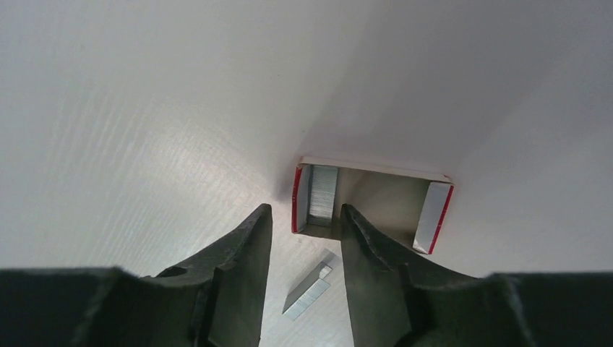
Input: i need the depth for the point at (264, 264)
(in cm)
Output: 12.3 centimetres
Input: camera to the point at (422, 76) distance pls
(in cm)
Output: 12.4 centimetres
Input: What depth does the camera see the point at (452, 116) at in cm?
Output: 12.9 centimetres
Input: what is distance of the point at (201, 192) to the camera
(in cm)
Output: 16.3 centimetres
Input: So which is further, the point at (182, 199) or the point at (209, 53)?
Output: the point at (182, 199)
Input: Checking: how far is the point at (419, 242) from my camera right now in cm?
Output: 14.8 centimetres
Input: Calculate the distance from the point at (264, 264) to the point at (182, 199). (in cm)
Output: 7.0 centimetres
